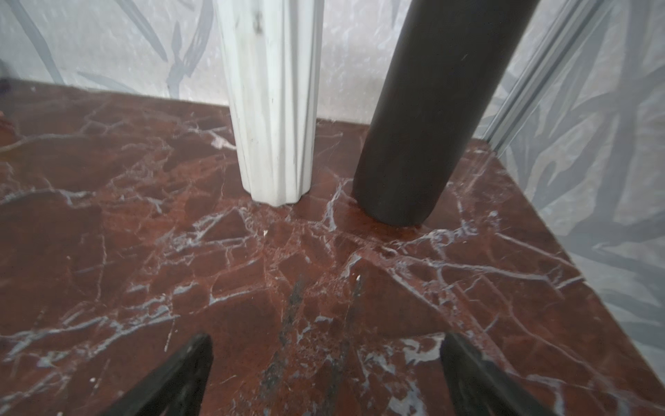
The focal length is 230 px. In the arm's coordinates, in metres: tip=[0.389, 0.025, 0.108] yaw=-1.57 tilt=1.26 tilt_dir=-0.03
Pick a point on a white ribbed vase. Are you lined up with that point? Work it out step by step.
White ribbed vase: pixel (271, 31)
Where the gripper would land if lowered vertically: (309, 393)
Gap right in the picture ≈ -0.038 m
Gap up in the picture ≈ 0.153 m
Picture right, in the arm's axes = (cos(yaw), sin(yaw)) = (cos(-1.57), sin(-1.57)) = (0.001, -1.000)
Picture up, in the arm's axes = (-sin(yaw), cos(yaw)) = (1.000, 0.001)
Move = gap right × picture right + gap up × picture up = -0.038 × (0.001, -1.000) + 0.153 × (1.000, 0.001) = (0.153, 0.038) m
New position = tip + move = (0.389, 0.025) + (0.153, 0.038) = (0.542, 0.063) m
Distance to move = √(0.153² + 0.038²) = 0.158 m
Lined up (within 0.02 m)? 0.158 ≥ 0.02, so no
